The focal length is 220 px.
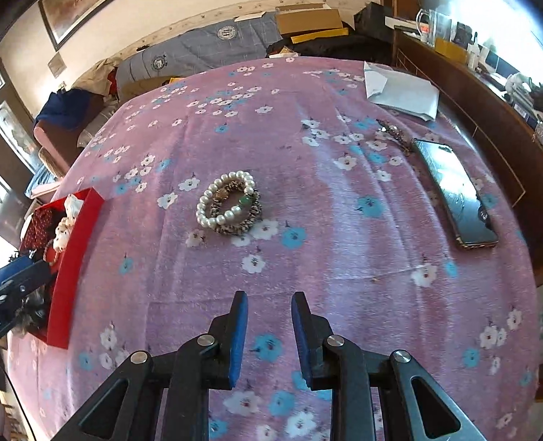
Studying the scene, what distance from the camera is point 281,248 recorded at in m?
0.19

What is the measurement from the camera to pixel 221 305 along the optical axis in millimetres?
171

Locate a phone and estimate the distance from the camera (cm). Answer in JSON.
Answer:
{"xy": [453, 193], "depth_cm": 19.0}

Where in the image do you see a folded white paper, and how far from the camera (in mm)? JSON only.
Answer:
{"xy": [402, 93], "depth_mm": 311}

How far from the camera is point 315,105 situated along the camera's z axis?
0.32 meters

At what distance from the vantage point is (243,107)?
34.6cm

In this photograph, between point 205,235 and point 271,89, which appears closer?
point 205,235

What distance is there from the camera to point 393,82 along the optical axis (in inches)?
13.25

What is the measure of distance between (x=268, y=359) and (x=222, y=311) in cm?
5.4

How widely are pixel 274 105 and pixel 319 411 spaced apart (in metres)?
0.40

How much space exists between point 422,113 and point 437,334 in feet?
1.08

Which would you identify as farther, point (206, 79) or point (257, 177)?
point (206, 79)

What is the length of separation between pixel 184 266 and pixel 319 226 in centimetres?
13.1

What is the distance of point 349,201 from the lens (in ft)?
0.69

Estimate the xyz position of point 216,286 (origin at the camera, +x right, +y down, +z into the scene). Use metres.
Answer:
(-0.047, 0.056, 0.181)

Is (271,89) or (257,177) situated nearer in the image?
(257,177)

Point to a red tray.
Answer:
(74, 251)

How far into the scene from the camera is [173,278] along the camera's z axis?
0.625 feet

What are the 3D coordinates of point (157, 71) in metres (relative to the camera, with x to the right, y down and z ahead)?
(-0.838, -1.149, 1.237)

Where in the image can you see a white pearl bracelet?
(223, 198)

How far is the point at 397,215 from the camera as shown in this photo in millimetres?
195

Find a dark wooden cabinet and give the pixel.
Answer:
(489, 110)
